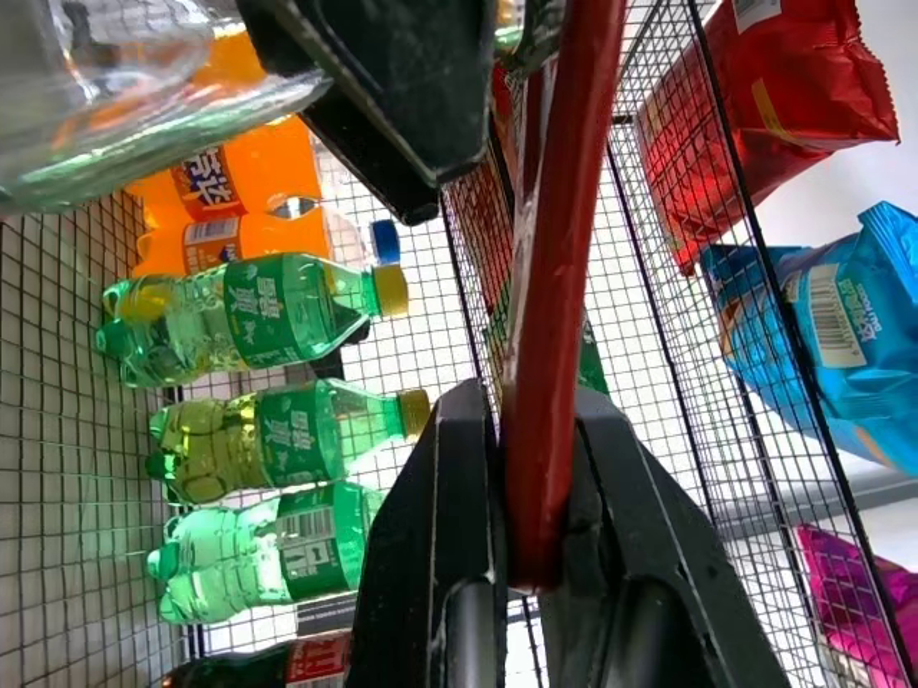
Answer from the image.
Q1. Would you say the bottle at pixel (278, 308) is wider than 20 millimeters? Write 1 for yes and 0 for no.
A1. 1

